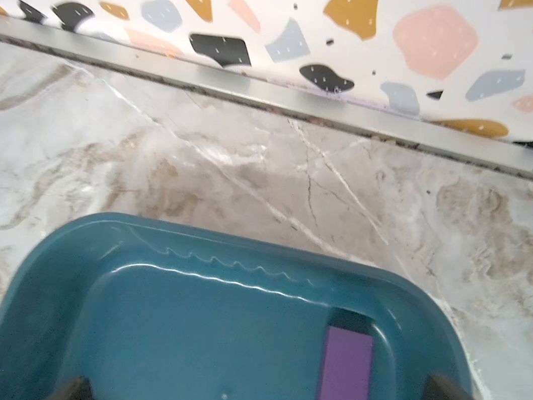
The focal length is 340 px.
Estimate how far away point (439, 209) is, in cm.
26.3
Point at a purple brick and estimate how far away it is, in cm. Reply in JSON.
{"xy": [348, 351], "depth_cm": 21.6}
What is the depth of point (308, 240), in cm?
25.8
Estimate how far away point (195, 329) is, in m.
0.23
